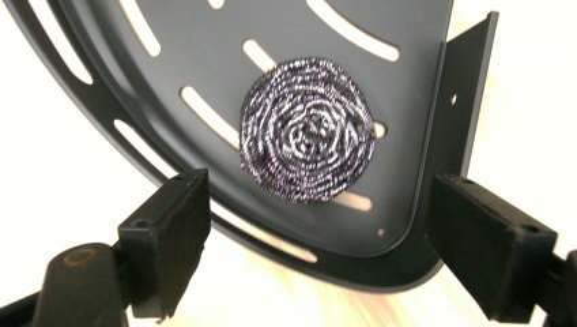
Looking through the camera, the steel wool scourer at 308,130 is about 12 cm away.
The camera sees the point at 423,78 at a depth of 16 cm.
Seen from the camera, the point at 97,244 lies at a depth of 6 cm.
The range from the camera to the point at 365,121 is 12 cm.
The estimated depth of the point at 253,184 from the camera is 16 cm.
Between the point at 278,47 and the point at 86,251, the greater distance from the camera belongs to the point at 278,47.
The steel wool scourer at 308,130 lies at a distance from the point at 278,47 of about 6 cm.
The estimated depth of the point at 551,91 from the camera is 16 cm.
